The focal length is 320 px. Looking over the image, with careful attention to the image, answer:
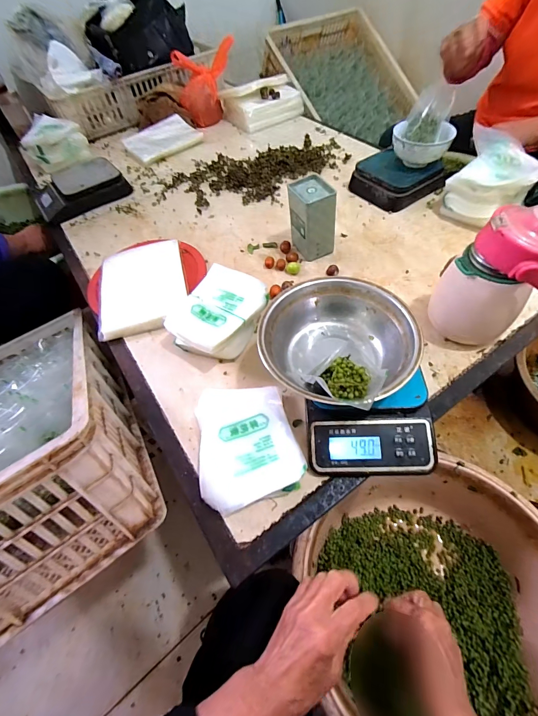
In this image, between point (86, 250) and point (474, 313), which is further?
point (86, 250)

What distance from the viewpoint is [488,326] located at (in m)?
0.436

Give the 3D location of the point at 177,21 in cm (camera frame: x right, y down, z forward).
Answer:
(-30.0, -110.1, 105.0)

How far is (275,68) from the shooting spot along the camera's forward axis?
3.975 ft

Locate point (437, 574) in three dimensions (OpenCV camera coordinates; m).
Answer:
(0.285, 0.368, 0.544)

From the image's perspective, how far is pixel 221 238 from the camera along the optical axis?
27.53 inches

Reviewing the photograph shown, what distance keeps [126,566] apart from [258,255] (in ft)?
2.531

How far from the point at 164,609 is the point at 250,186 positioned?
3.244 ft

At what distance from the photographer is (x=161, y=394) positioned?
0.485 m

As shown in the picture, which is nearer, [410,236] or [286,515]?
[286,515]

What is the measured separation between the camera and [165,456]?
2.552ft

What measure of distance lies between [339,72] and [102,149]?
3.036 feet

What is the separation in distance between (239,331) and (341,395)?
200mm

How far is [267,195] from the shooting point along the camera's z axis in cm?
77.4

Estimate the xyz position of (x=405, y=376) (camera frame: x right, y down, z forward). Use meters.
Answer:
(0.148, 0.021, 0.349)

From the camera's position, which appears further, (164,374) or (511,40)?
(511,40)

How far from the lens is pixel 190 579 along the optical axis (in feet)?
2.377

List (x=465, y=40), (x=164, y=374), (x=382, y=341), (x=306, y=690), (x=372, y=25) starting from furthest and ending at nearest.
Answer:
(x=372, y=25) → (x=465, y=40) → (x=164, y=374) → (x=382, y=341) → (x=306, y=690)

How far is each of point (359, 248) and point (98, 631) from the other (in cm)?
97.2

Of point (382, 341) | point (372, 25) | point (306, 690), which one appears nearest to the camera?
point (306, 690)

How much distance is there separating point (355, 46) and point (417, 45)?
0.234 m

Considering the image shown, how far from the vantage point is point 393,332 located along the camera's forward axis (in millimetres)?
420

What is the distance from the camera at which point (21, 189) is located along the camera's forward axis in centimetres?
104.2
